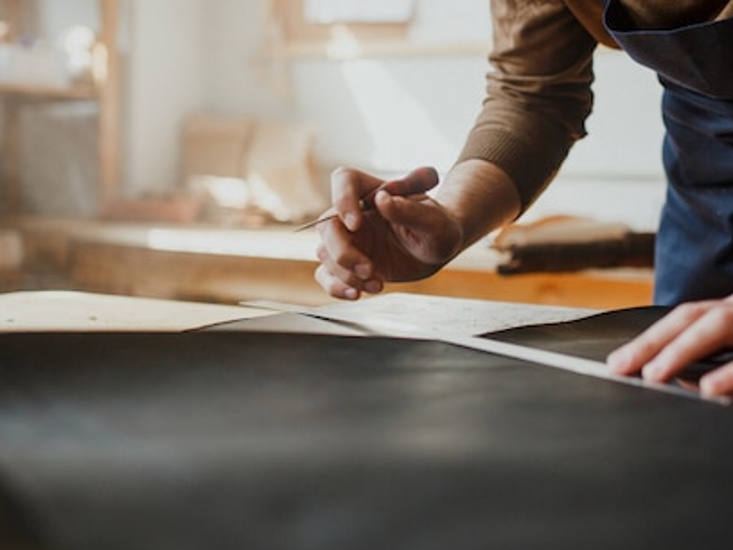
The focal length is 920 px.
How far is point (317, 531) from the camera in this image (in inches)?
14.7

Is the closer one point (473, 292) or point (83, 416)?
point (83, 416)

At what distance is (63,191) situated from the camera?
11.1 feet

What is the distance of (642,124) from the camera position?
278 cm

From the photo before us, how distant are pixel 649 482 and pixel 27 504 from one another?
0.28m

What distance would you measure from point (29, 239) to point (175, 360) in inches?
97.9

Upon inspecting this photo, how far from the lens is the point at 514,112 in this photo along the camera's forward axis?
52.7 inches

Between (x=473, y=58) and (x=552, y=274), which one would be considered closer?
(x=552, y=274)

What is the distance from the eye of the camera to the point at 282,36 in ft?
11.1

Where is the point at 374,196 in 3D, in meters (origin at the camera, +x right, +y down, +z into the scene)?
(0.01, -0.09, 1.09)

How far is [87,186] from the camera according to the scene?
3313 millimetres

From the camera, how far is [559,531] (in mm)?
383

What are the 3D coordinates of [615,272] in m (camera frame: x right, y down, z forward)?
(0.61, -0.01, 2.20)

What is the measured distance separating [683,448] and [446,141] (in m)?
2.65

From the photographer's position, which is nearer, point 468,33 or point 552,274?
point 552,274

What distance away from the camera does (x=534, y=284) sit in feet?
7.30

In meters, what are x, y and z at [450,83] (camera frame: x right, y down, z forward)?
(0.28, -0.64, 3.04)

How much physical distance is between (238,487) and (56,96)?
9.57 feet

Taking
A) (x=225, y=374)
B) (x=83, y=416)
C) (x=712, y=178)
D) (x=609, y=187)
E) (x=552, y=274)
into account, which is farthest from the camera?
(x=609, y=187)

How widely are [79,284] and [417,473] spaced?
2.57 m

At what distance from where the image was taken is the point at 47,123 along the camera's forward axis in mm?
3405

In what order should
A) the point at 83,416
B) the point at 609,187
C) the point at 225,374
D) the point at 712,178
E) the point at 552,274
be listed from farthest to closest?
1. the point at 609,187
2. the point at 552,274
3. the point at 712,178
4. the point at 225,374
5. the point at 83,416

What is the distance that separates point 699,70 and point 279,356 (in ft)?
2.14
